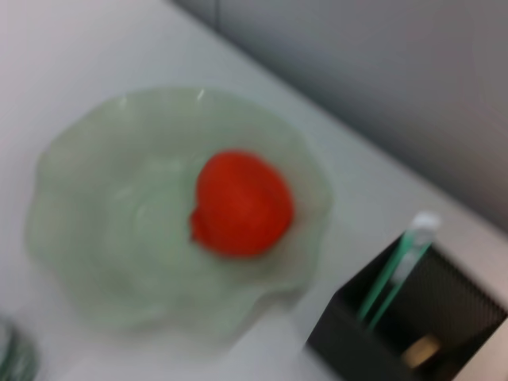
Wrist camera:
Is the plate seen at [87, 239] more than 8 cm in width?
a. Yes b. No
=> a
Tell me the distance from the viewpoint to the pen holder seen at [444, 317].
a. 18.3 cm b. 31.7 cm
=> b
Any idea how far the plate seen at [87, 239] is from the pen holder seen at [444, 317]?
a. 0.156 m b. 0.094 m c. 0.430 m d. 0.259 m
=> d
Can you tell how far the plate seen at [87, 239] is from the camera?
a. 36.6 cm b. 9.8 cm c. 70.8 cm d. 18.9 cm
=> a
